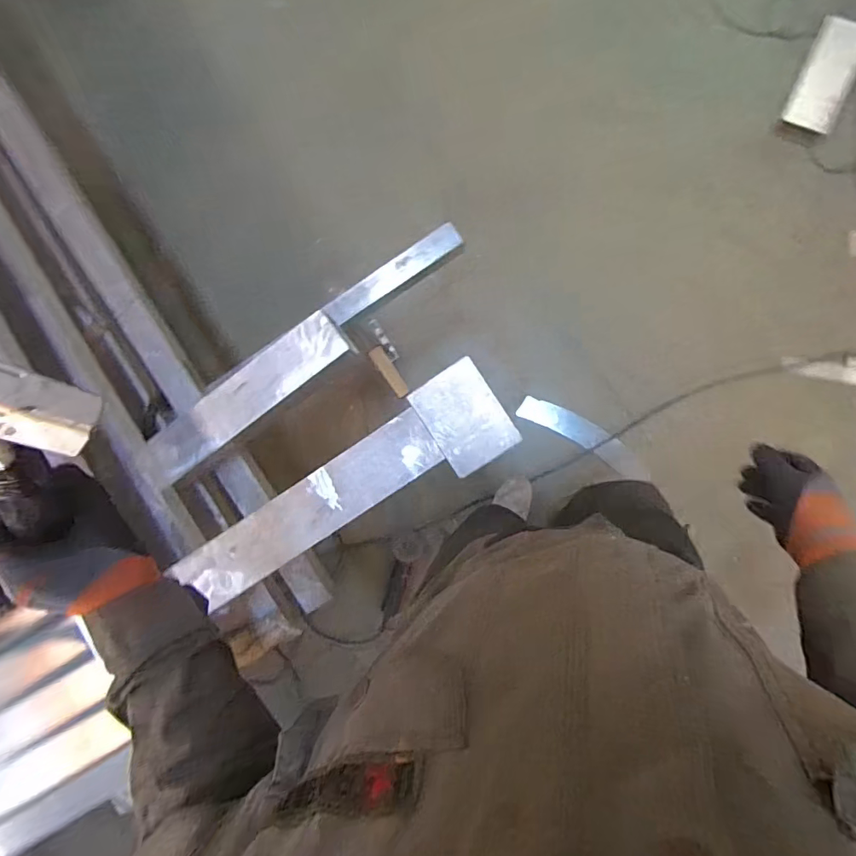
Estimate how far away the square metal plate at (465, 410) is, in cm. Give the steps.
Opposite edges: (435, 376), (492, 462)
True size: about 16.3 cm
Apparent size = sqrt((492 - 435)^2 + (462 - 376)^2) = 103 px
Focal length: about 490 px
Depth = focal length * true size / apparent size = 490 * 16.3 / 103 = 77.5 cm
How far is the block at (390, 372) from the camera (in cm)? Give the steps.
Opposite edges: (371, 348), (406, 395)
True size: about 17.4 cm
Apparent size = sqrt((406 - 371)^2 + (395 - 348)^2) = 59 px
Depth = focal length * true size / apparent size = 490 * 17.4 / 59 = 144.5 cm
